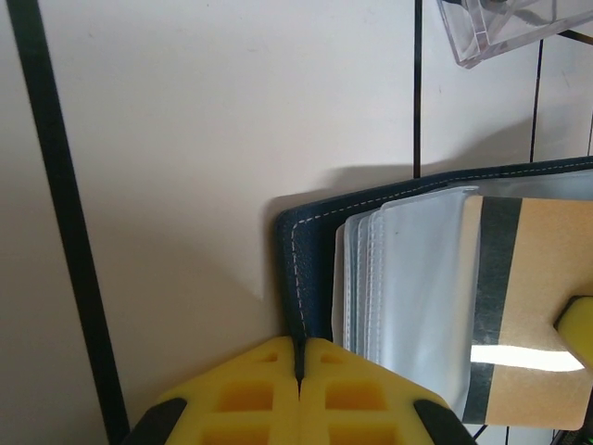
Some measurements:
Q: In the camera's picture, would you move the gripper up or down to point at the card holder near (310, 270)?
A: Up, in the camera frame.
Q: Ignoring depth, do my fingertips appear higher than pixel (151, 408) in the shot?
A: Yes.
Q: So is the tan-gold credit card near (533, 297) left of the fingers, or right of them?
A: Going by the photo, right.
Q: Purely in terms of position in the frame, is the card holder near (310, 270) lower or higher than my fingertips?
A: The card holder near (310, 270) is higher in the frame.
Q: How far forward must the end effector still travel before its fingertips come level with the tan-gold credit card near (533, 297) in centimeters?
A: 3.1 centimetres in the pointing direction.
